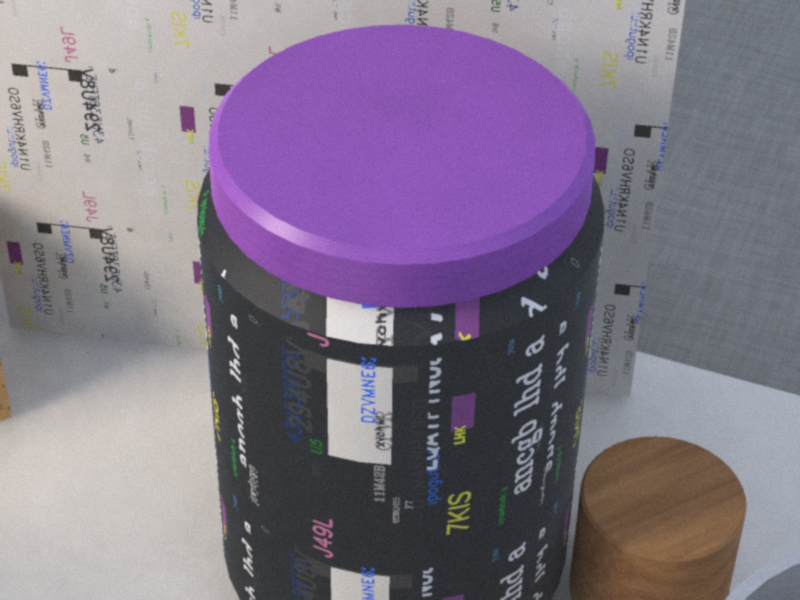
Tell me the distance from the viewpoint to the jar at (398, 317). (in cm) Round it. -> 36 cm, roughly.
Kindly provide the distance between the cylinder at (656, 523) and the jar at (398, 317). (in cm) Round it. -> Around 10 cm.
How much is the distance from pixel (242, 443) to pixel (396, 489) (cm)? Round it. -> I'd say 4 cm.
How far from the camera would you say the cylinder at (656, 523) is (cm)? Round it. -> Roughly 42 cm from the viewpoint.
